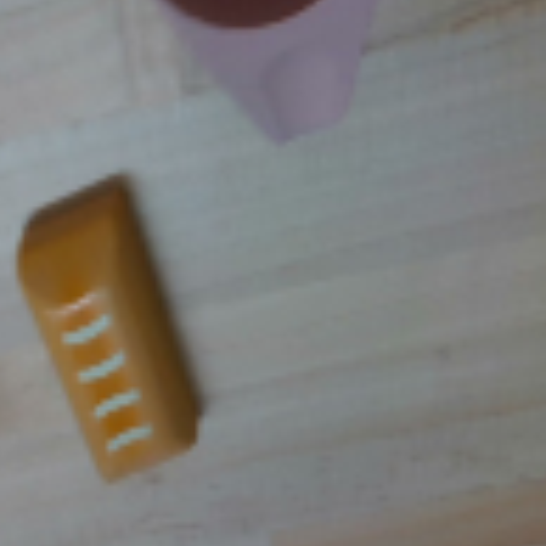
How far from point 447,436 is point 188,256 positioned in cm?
13.9

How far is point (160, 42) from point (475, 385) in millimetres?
181

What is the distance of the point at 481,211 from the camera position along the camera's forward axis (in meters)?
0.296

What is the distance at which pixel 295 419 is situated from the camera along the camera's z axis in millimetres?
326

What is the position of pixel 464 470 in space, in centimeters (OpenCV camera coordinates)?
(9.2, 7.1, 33.7)

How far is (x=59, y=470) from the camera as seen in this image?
1.097 ft

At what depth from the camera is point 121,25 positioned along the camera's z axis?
259 mm

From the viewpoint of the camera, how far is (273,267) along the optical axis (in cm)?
29.8

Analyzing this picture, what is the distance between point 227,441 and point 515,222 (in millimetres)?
150

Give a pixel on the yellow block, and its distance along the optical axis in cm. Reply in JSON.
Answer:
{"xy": [109, 329], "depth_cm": 27.8}

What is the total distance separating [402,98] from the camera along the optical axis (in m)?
0.278

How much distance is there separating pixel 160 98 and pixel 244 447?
13.3 cm

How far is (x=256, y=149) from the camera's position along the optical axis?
0.279 meters

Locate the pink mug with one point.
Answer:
(278, 2)

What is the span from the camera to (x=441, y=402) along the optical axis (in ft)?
1.064

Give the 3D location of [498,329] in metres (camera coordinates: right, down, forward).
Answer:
(0.101, 0.019, 0.312)
